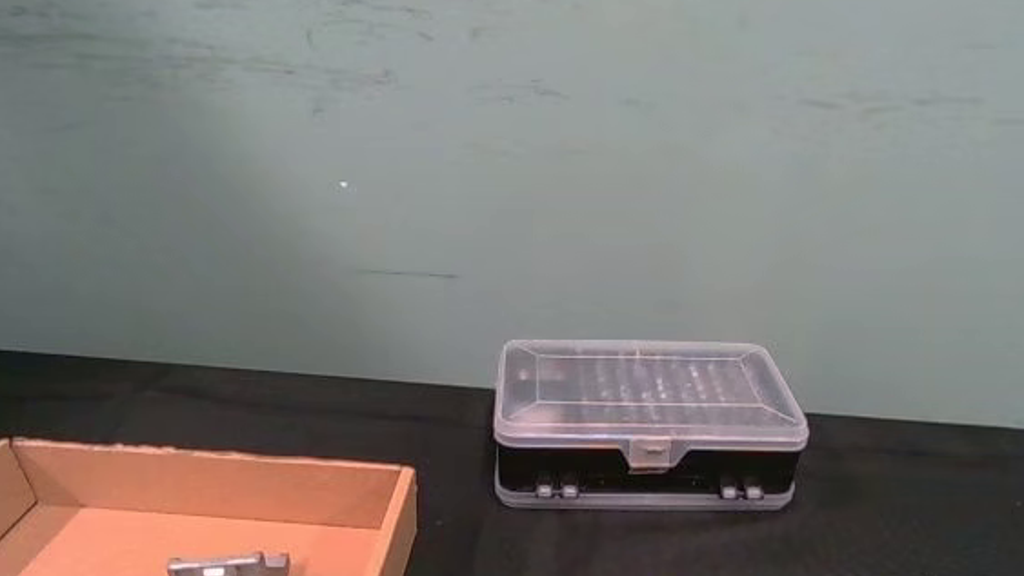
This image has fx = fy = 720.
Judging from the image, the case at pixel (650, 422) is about 0.156 meters long.
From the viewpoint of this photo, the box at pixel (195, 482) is 0.346 meters away.
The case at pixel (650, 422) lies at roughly 0.356 meters from the camera.
